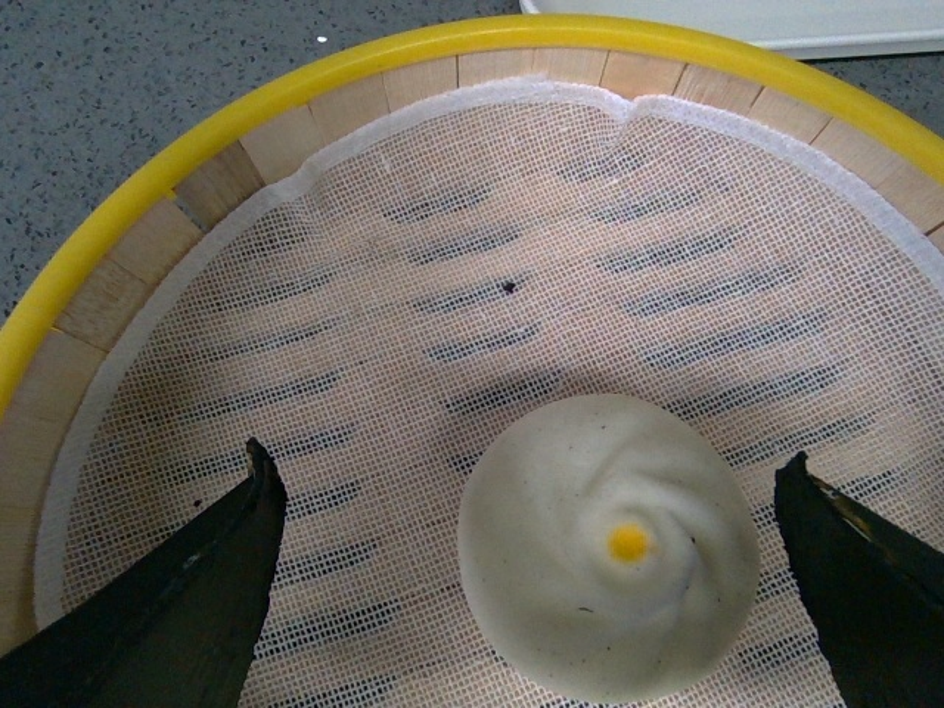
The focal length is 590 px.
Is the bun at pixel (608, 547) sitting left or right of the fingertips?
I'm going with right.
